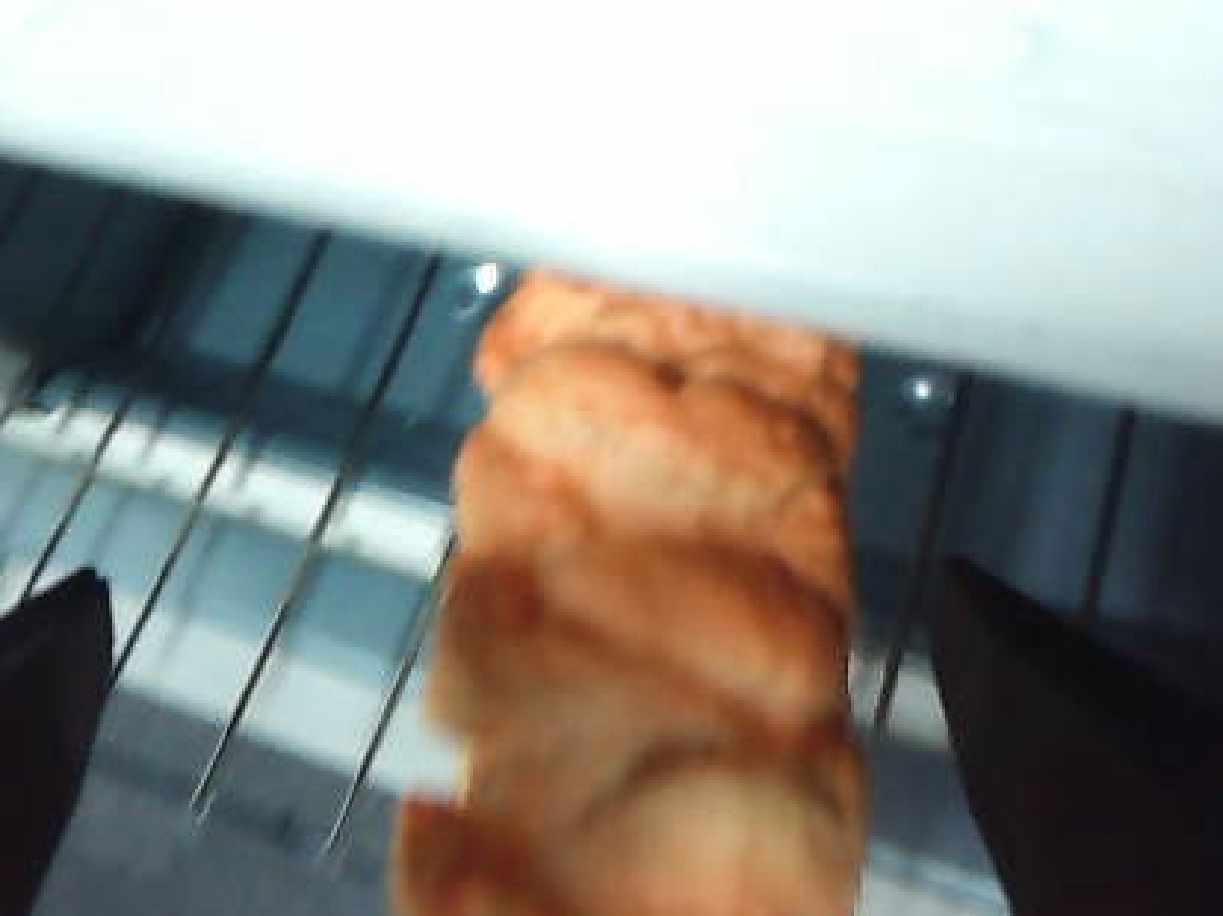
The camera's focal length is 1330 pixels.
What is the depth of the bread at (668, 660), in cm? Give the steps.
Real size ≈ 4.9 cm
Opposite edges: (434, 626), (846, 687)
Size in pixels = sqrt((846 - 434)^2 + (687 - 626)^2) = 416 px
Distance = focal length * real size / size in pixels = 1330 * 4.9 / 416 = 15.7 cm
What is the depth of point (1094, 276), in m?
0.074
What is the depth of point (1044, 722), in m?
0.099
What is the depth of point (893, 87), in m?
0.082
